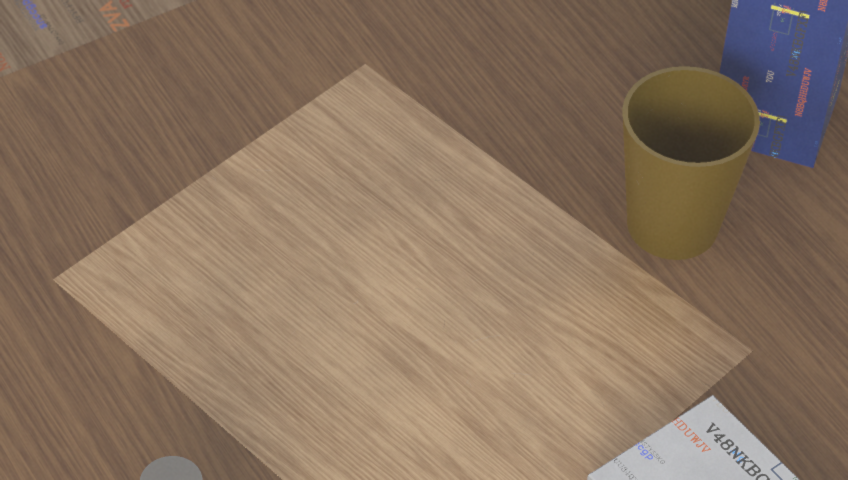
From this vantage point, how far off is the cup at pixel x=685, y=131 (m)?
1.42 m

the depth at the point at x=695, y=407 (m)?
1.29 m

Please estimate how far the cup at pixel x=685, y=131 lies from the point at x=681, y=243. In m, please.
0.07 m

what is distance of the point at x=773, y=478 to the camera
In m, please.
1.26 m

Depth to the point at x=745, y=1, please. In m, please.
1.39 m

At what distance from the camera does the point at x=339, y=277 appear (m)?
1.40 m

